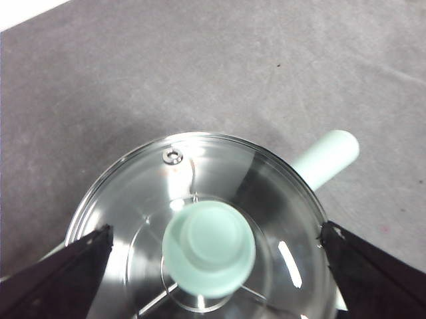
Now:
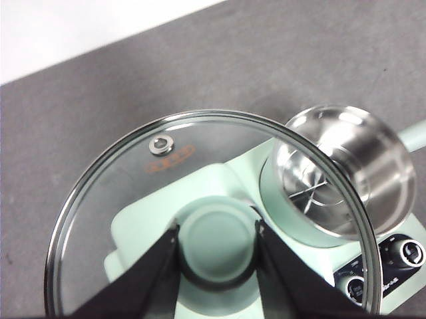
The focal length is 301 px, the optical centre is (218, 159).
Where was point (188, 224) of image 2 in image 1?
moved
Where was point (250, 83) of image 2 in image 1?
[100, 114]
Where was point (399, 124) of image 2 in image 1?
[306, 132]
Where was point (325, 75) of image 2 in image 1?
[205, 85]
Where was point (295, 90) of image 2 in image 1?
[167, 112]
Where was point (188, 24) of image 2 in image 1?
[2, 46]
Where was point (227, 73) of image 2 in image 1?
[65, 105]
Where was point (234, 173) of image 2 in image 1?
hidden
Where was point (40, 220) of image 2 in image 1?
out of view
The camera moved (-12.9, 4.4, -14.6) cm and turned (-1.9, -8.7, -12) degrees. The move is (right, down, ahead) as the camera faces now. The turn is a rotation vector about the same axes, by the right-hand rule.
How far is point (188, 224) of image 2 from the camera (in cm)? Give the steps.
In image 1: it moved, so can't triangulate
Depth by eye ~ 10.7 cm
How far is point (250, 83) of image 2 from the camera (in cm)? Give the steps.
In image 1: (100, 114)
Lens distortion: small
Corrected for the turn = (100, 114) rotated by (1.9, 8.7, 12) degrees = (162, 88)
Parallax in x = 162 - 250 = -88 px
Pixels from centre = 162 - 218 = -56 px
Depth = (focal length * move right - pixels from centre * move ahead) / parallax = (301 * (-12.9) - (-56) * (-14.6)) / (-88) = (-3882.9 - 817.6) / (-88) = -4700.5 / (-88) = 53.4 cm
